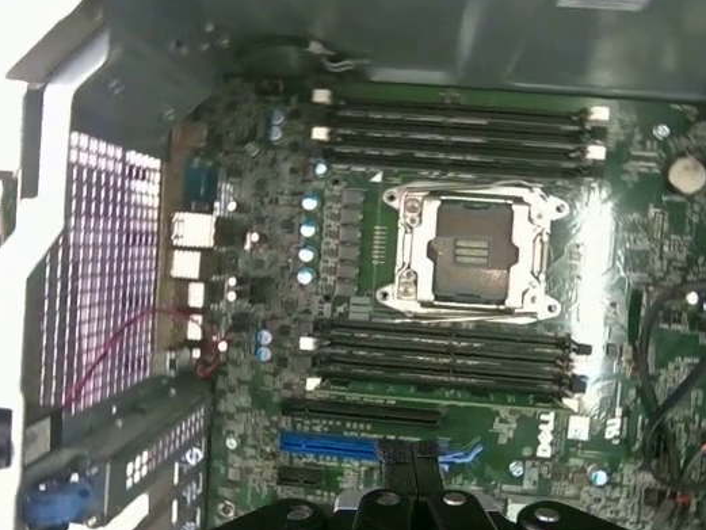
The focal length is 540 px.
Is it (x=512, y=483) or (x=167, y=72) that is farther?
(x=512, y=483)

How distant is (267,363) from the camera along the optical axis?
314 millimetres

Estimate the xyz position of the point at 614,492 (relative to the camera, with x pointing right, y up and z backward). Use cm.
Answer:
(14.8, -12.9, -29.3)

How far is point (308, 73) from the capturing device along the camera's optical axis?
11.73 inches

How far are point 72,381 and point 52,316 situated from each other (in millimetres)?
30

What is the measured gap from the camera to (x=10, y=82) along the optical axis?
0.590 feet

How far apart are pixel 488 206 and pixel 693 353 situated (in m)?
0.140

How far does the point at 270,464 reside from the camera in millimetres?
316

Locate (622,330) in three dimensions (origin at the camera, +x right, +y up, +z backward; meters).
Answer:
(0.151, -0.036, -0.290)

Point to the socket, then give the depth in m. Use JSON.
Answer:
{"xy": [474, 251], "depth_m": 0.295}

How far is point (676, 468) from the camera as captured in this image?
0.934 feet

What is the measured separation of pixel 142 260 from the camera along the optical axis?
10.44 inches

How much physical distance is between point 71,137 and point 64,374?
0.085m

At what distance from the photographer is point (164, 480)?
26.3 cm

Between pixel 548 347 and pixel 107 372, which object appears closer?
pixel 107 372

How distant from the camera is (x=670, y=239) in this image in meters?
0.285

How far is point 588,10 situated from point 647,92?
12.0cm

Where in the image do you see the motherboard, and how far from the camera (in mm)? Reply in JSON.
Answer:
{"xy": [629, 270], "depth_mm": 288}
